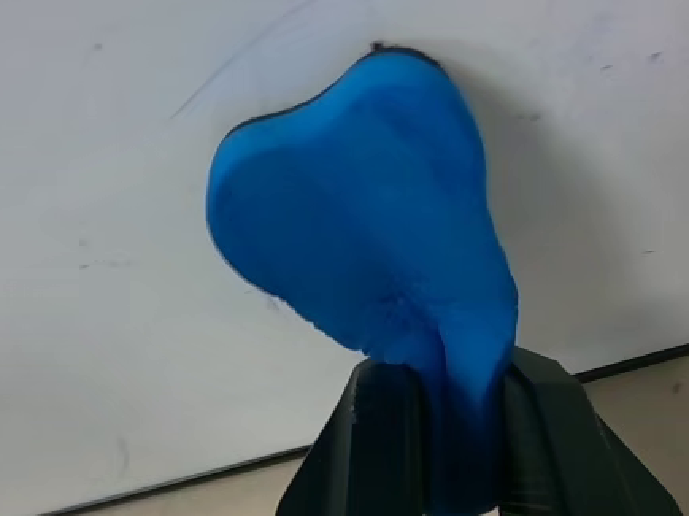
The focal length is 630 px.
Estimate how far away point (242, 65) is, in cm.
7.9
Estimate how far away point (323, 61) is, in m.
0.08
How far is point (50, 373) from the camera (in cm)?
11.8
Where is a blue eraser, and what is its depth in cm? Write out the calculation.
Location: (346, 197)
Edge pixels: (303, 105), (499, 463)
Apparent size = sqrt((499 - 303)^2 + (463 - 105)^2) = 408 px
Physical size: about 5.4 cm
Distance = focal length * physical size / apparent size = 630 * 5.4 / 408 = 8.3 cm
